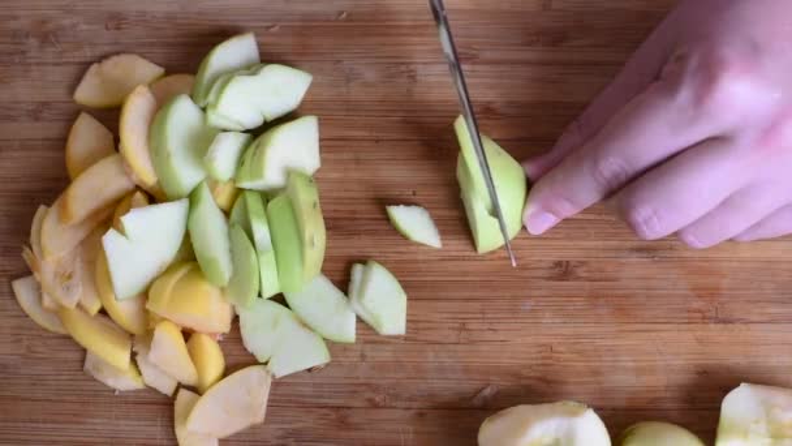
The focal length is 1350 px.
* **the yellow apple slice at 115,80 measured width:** 0.7 inches
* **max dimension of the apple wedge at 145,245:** 1.8 inches
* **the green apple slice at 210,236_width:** 0.6 inches
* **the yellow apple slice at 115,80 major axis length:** 1.4 inches
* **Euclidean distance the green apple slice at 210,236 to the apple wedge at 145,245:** 1.0 inches
